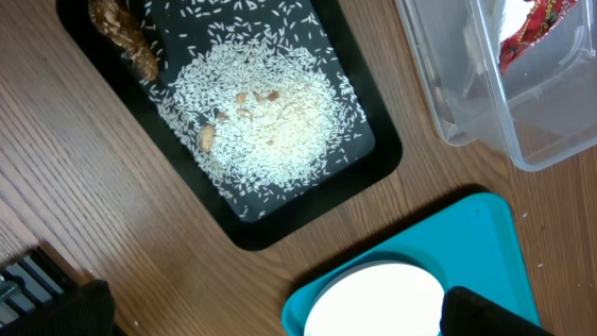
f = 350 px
(1) how far in front of the tool tip is the teal tray at (461, 244), along the approach
Solution: About 281 millimeters
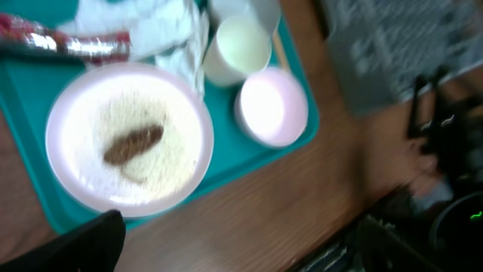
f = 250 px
(2) how far in front of the tool tip is the bowl at (86, 88), along the approach
Solution: About 205 millimeters
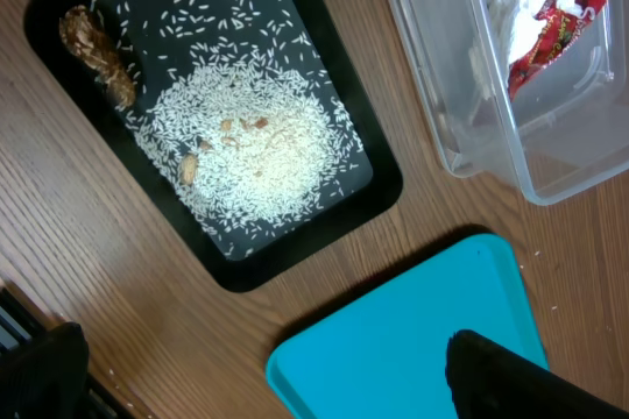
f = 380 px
(3) how far in front of the tool tip is the teal tray at (357, 368), along the approach
Solution: About 253 millimeters
